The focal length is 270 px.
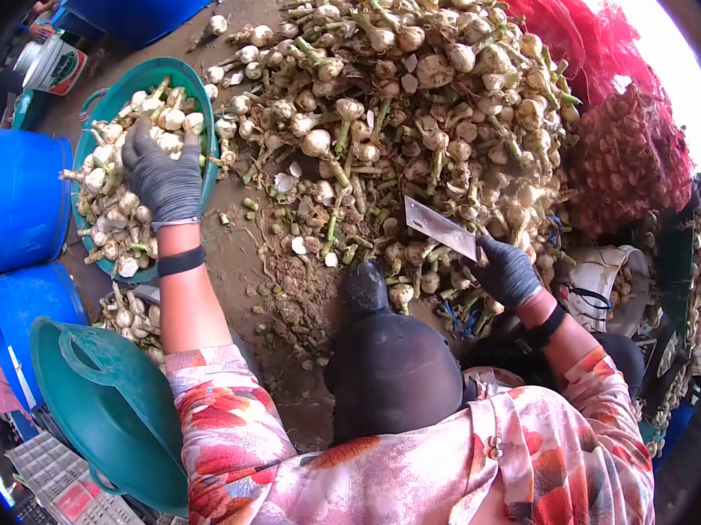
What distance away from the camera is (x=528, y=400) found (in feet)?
0.65

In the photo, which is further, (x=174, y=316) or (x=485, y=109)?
(x=485, y=109)

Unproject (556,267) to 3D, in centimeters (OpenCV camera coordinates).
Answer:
(58.5, 1.1, 60.0)

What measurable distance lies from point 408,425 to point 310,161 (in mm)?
562

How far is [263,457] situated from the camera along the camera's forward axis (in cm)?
17.8

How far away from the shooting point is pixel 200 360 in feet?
0.82

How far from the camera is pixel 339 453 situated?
18.4 centimetres

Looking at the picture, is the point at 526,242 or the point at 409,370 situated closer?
the point at 409,370

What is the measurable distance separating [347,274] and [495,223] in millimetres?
352

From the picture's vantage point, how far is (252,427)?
0.689ft

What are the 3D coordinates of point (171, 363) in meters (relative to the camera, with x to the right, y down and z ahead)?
(-0.203, 0.114, 0.240)

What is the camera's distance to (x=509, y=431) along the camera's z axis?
0.17 metres

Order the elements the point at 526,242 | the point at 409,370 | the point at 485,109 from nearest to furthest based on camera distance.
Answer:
the point at 409,370
the point at 485,109
the point at 526,242

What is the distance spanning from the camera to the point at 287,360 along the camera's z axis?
681mm

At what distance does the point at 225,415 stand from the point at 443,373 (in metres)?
0.21

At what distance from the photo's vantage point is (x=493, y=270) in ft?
1.18

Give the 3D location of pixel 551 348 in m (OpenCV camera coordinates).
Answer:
(0.294, 0.123, 0.296)

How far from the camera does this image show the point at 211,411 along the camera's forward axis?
215 mm

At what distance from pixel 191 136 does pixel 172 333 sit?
9.57 inches

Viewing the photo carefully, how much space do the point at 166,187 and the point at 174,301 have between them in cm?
12.9

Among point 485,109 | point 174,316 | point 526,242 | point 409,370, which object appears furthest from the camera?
point 526,242

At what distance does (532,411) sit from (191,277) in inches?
15.09
